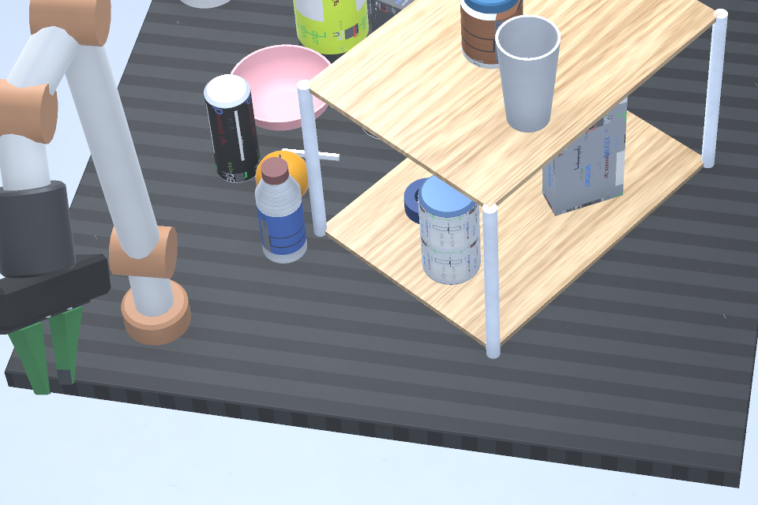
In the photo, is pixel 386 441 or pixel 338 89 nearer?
pixel 338 89

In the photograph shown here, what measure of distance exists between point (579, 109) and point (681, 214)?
0.902 ft

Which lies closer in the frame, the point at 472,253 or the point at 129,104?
the point at 472,253

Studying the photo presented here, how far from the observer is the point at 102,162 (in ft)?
7.113

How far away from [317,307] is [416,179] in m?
0.213

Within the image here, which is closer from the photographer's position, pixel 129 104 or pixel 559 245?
pixel 559 245

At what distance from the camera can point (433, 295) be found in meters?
2.429

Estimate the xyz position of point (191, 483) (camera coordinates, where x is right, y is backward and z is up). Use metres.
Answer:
(-0.295, -3.435, -0.363)

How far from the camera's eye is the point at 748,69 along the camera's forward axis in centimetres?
263.9

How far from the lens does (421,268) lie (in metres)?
2.455

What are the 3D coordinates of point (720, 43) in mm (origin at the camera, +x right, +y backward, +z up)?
(373, -2386, 228)

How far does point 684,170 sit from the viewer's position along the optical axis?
99.60 inches

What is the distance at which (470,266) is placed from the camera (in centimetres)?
242.0

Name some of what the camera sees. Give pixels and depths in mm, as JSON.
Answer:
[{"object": "cup", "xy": [527, 69], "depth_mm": 2182}, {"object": "can", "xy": [232, 128], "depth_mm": 2489}]

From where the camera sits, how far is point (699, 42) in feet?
8.773

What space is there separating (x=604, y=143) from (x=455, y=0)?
230 mm

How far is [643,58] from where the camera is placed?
2324 millimetres

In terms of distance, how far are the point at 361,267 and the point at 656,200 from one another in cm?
34.8
